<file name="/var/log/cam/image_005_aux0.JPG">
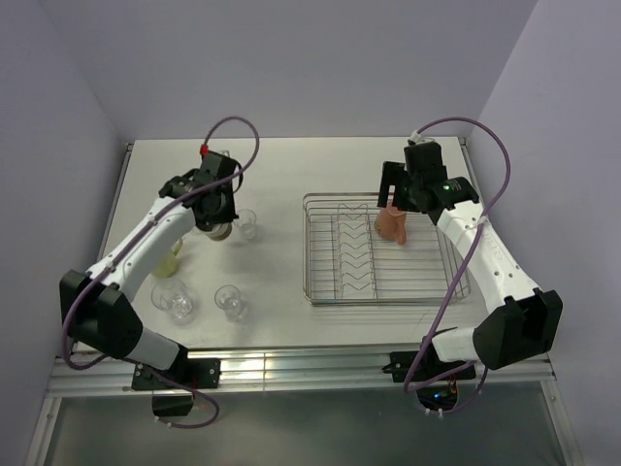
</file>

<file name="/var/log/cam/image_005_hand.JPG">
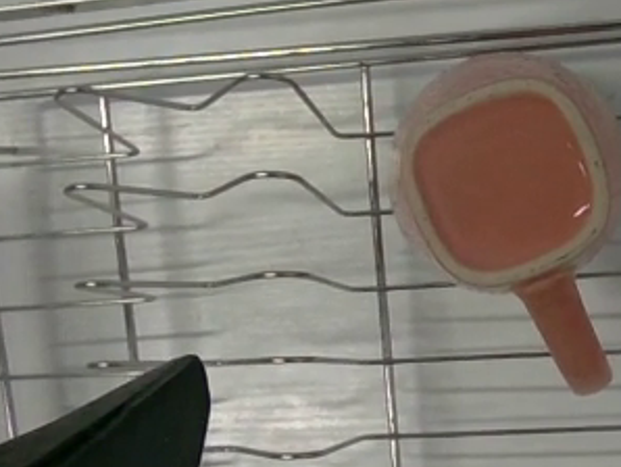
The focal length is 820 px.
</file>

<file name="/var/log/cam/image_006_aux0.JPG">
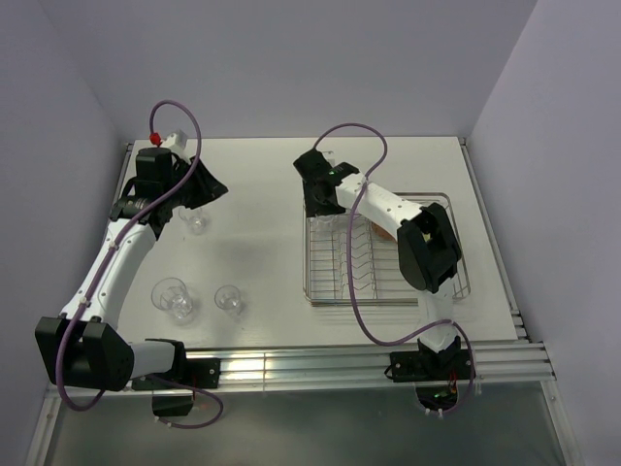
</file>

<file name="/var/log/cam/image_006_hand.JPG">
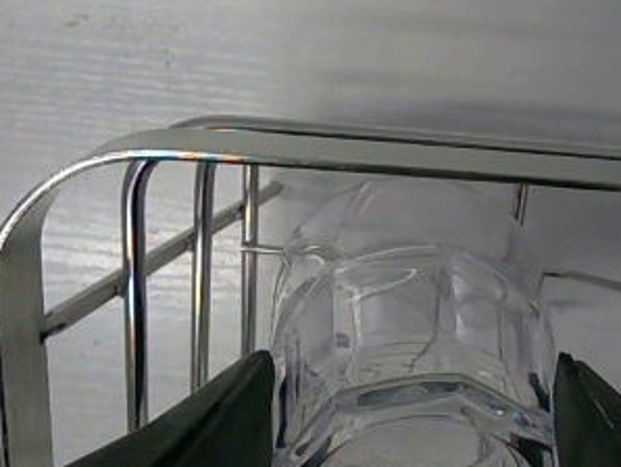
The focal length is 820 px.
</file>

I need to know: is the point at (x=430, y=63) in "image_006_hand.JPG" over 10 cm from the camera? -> yes
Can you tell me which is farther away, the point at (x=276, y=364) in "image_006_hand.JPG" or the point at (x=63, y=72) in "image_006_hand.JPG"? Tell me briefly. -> The farther one is the point at (x=63, y=72) in "image_006_hand.JPG".
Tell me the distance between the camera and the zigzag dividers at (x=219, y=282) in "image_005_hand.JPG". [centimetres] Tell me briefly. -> Around 36.7 cm.
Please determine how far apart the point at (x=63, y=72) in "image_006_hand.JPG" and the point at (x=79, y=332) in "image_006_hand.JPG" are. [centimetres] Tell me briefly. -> Best guess: 7.1 cm.
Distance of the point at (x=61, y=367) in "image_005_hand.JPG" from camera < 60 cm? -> yes
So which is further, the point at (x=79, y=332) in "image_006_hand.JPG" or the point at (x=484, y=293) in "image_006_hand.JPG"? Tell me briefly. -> The point at (x=79, y=332) in "image_006_hand.JPG" is more distant.
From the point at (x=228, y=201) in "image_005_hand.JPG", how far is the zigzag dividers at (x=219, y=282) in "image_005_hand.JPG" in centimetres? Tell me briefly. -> It's about 3.5 cm.
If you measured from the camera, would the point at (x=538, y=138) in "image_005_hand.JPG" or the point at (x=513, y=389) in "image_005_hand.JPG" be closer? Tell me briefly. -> I'd say the point at (x=538, y=138) in "image_005_hand.JPG".
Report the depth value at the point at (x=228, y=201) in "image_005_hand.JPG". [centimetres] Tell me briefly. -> The depth is 36.5 cm.
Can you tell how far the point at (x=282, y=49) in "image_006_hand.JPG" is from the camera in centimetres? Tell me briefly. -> Close to 20.9 cm.
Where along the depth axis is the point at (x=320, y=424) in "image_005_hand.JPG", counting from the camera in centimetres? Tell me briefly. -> Somewhere near 36.2 cm.
